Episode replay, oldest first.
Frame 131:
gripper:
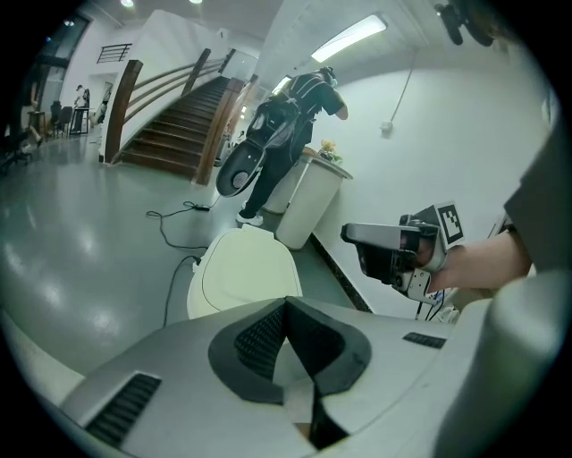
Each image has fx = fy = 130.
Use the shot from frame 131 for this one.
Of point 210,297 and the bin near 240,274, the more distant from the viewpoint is the bin near 240,274.
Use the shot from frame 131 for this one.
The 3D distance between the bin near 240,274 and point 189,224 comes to 90 cm.
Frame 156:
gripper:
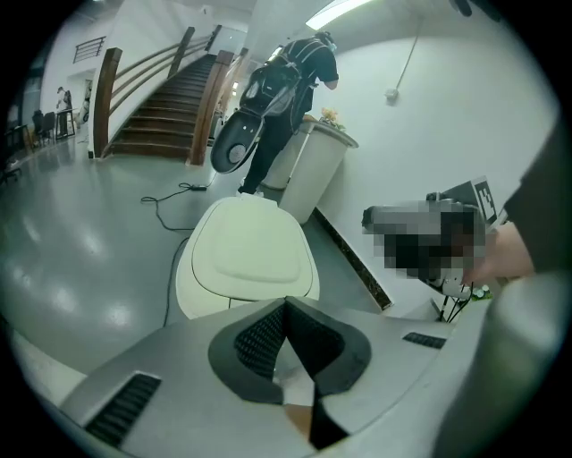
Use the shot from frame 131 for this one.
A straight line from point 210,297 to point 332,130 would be 203 cm long.
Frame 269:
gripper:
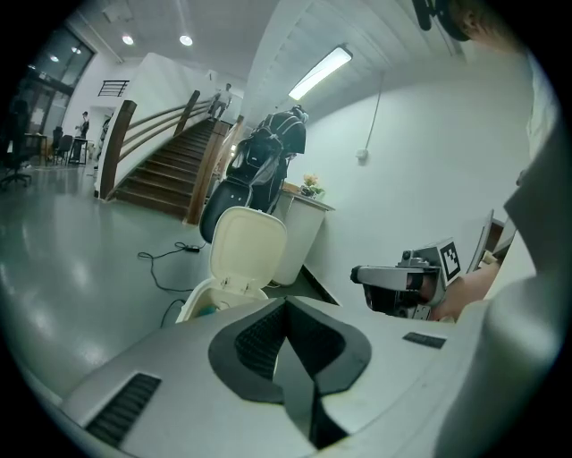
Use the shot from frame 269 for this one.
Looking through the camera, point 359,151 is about 106 cm away.
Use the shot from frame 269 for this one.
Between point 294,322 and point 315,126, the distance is 260 cm.
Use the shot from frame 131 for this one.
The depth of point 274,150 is 91 cm.
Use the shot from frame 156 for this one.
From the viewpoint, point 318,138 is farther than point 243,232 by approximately 56 cm.
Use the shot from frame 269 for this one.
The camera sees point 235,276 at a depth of 38 cm.
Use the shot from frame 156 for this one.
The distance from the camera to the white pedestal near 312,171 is 90 cm.
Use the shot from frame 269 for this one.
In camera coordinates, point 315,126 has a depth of 191 cm.
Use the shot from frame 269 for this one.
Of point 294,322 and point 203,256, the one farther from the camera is point 203,256.
